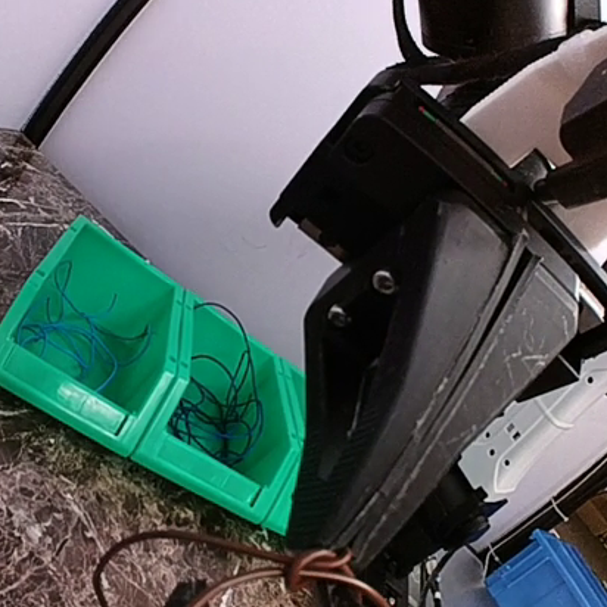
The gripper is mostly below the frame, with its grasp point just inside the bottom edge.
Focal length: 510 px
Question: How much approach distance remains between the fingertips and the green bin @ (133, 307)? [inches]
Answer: 14.3 inches.

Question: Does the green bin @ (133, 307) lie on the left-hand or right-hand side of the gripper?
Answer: I'd say left.

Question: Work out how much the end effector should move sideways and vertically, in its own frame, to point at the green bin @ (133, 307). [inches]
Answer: You'd move 4.4 inches to the left and 3.0 inches down.

